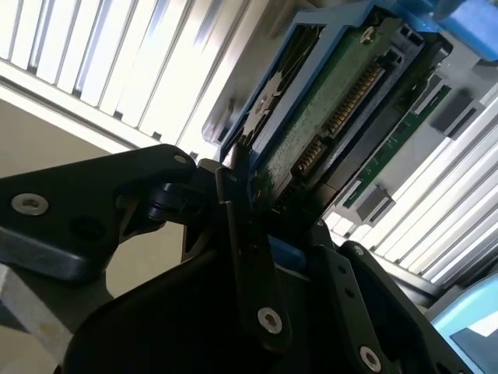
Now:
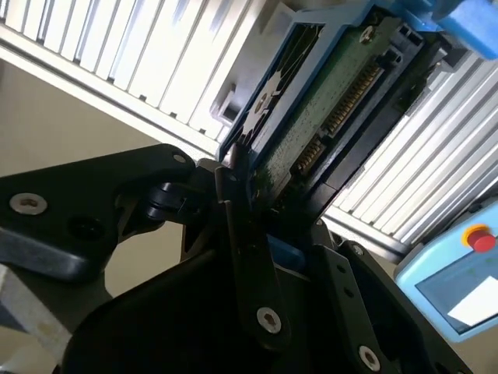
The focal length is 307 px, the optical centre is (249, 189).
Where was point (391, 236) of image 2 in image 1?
[420, 276]
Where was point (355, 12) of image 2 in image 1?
on the gripper
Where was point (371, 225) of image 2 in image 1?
[397, 264]
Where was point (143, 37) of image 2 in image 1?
[116, 40]
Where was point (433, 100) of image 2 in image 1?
[482, 119]
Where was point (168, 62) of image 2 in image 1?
[148, 72]
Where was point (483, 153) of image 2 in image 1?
out of view
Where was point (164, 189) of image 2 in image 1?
moved
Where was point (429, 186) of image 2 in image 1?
[470, 221]
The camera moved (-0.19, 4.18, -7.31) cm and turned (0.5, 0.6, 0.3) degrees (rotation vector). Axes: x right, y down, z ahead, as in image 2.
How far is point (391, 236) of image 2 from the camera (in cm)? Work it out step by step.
In image 1: (420, 276)
Lens distortion: small
Corrected for the turn = (420, 276) rotated by (-0.5, -0.6, -0.3) degrees = (417, 278)
Parallax in y = 278 - 236 = 42 px
Pixels from centre = 278 - 189 = 89 px
Depth = (focal length * move down - pixels from centre * move ahead) / parallax = (307 * 4.18 - 89 * (-7.31)) / 42 = (1283.26 - (-650.59)) / 42 = 1933.85 / 42 = 46.0 cm
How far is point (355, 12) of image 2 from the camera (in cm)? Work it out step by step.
In image 1: it moves with the camera, so can't triangulate
Depth: about 10.4 cm
